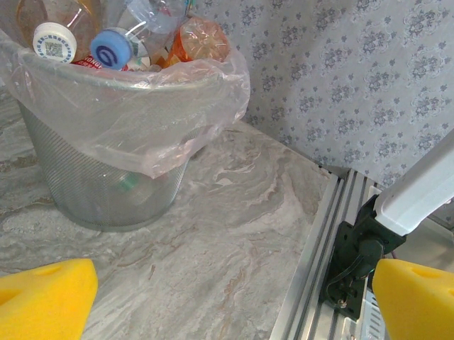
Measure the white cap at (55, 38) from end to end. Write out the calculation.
Physical size ≈ 2.8 cm
Edges: (51, 59), (59, 24)
Size in pixels = sqrt((59 - 51)^2 + (59 - 24)^2) = 36 px
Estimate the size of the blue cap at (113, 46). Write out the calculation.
Physical size ≈ 3.3 cm
Edges: (99, 62), (124, 36)
Size in pixels = sqrt((124 - 99)^2 + (62 - 36)^2) = 36 px
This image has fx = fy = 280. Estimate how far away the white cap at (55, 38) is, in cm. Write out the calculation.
Depth = focal length * physical size / size in pixels = 280 * 2.8 / 36 = 21.8 cm
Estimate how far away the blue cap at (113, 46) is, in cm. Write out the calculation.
Depth = focal length * physical size / size in pixels = 280 * 3.3 / 36 = 25.7 cm
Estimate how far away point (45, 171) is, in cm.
38.4
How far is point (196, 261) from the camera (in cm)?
44.5
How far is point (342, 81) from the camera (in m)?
0.66
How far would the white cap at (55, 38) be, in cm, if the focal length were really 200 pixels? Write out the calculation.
Depth = focal length * physical size / size in pixels = 200 * 2.8 / 36 = 15.6 cm
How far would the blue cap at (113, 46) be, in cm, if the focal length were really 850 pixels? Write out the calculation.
Depth = focal length * physical size / size in pixels = 850 * 3.3 / 36 = 77.9 cm
